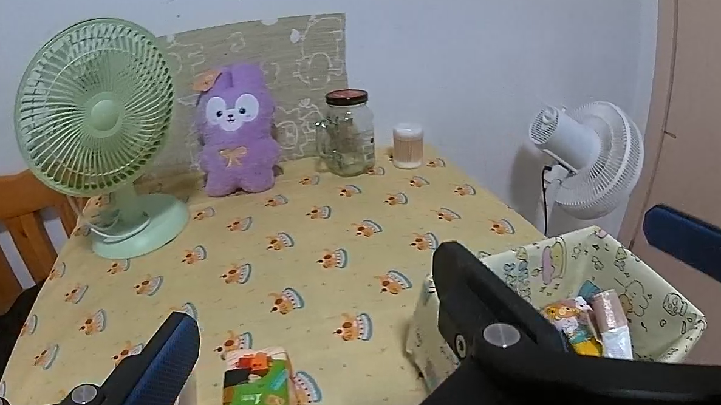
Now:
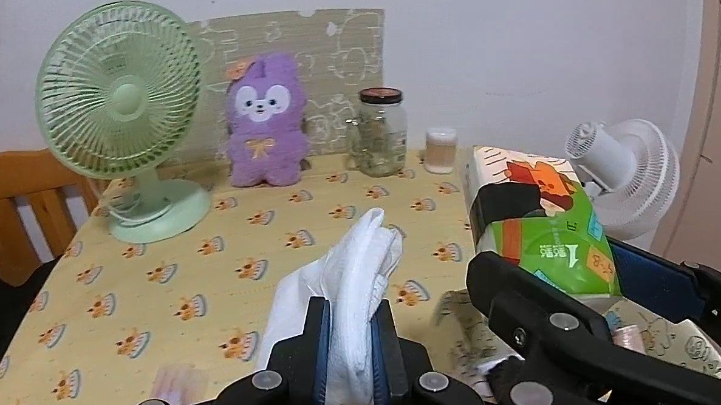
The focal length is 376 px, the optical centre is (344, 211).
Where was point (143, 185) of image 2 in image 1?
[120, 202]
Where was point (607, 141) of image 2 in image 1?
[570, 125]
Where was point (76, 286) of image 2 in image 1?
[65, 306]
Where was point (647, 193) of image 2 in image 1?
[613, 171]
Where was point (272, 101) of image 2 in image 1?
[242, 110]
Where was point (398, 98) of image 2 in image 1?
[364, 98]
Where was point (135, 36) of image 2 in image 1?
[108, 52]
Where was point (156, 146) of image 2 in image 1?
[134, 160]
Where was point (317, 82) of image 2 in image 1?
[284, 89]
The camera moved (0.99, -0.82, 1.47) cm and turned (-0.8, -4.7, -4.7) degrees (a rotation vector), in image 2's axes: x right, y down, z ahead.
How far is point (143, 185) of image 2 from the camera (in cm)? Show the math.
Same point in image 1: (120, 202)
Lens distortion: too large to triangulate
Estimated depth ≈ 49.7 cm
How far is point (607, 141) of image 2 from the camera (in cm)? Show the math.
Same point in image 1: (570, 125)
Lens distortion: too large to triangulate
Estimated depth ≈ 60.8 cm
